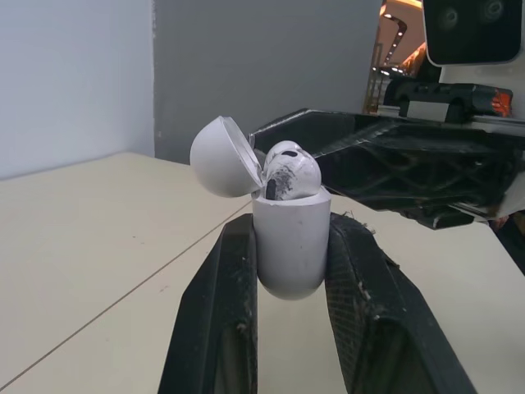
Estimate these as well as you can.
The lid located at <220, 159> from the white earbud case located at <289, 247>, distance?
0.027 m.
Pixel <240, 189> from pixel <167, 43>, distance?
0.799 m.
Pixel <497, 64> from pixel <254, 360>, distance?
0.134 m.
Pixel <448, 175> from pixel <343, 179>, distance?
0.037 m.
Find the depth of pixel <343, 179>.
0.093 m.
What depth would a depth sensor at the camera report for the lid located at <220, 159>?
0.077 m.
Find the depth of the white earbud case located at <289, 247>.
0.077 m.
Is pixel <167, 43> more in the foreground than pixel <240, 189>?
No.
